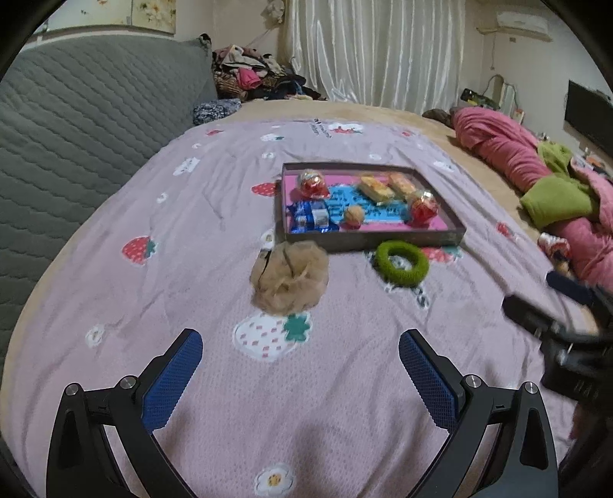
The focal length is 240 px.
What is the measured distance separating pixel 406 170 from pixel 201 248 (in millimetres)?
459

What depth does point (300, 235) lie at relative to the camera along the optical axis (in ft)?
1.01

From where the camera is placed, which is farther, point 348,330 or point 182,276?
point 182,276

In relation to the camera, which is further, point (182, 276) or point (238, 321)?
point (182, 276)

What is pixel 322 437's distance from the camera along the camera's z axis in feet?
0.52

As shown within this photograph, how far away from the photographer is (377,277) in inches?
11.47

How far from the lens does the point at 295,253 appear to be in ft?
0.83

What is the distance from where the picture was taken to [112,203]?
15.63 inches

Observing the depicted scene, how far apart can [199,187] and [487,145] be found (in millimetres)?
1044

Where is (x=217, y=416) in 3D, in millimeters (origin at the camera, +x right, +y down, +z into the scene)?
(-74, 134, 165)

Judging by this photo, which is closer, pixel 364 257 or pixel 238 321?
pixel 238 321

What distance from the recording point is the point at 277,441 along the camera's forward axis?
0.505 ft

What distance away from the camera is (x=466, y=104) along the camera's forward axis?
1.90 metres

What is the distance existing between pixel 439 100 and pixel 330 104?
2.07m

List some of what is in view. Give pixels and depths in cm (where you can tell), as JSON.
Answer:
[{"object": "small tan ball", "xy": [354, 215], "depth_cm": 34.4}, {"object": "shallow grey tray", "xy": [367, 241], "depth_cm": 32.3}, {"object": "green fuzzy ring", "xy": [402, 264]}, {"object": "grey quilted headboard", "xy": [77, 126]}, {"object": "beige mesh scrunchie", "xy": [290, 281]}]

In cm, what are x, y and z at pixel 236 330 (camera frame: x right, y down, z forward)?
(-6.7, 6.9, 22.9)

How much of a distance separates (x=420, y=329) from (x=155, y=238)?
0.39 m

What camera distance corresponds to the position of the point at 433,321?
0.23m
